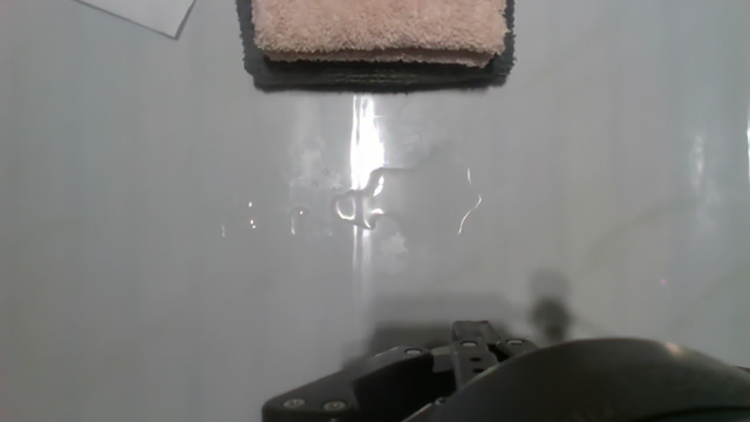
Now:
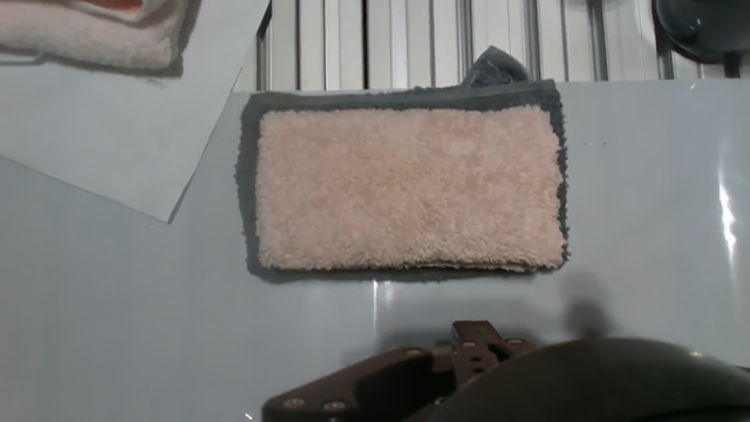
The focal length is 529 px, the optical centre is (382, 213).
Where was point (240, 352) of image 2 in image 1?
[239, 148]
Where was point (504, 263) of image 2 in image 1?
[457, 50]
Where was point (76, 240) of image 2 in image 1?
[95, 53]
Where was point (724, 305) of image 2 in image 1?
[646, 114]
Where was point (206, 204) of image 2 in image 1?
[207, 23]
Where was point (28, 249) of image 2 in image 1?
[53, 60]
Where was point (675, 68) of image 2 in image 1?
out of view
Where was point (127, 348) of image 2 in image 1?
[142, 144]
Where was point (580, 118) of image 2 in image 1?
out of view
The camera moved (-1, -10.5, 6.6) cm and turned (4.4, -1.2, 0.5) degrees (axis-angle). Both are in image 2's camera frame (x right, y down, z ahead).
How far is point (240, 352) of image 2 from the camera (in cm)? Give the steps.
Match in image 1: (239, 148)
Lens distortion: small
Without the rotation = (239, 148) rotated by (-4.4, 1.2, -0.5) degrees = (251, 190)
Shift in y = 190 - 352 = -162 px
Pixels from centre = 190 - 213 = -23 px
Depth = (focal length * move down - pixels from centre * move ahead) / shift = (529 * (-10.5) - (-23) * 6.6) / (-162) = (-5554.5 - (-151.8)) / (-162) = -5402.7 / (-162) = 33.4 cm
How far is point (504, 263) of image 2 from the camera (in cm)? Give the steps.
Match in image 1: (457, 50)
Lens distortion: small
Without the rotation = (457, 50) rotated by (-4.4, 1.2, -0.5) degrees = (465, 92)
Shift in y = 92 - 263 = -171 px
Pixels from centre = 92 - 213 = -121 px
Depth = (focal length * move down - pixels from centre * move ahead) / shift = (529 * (-10.5) - (-121) * 6.6) / (-171) = (-5554.5 - (-798.6)) / (-171) = -4755.9 / (-171) = 27.8 cm
